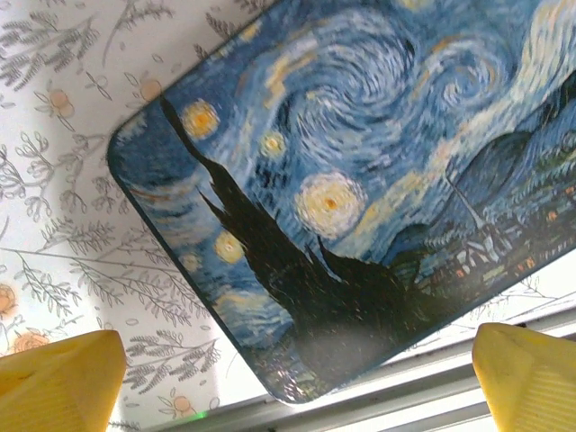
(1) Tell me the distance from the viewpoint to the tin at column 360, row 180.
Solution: 122mm
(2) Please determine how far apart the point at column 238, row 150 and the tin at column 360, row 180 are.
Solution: 44mm
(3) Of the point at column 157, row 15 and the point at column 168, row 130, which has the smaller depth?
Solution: The point at column 168, row 130
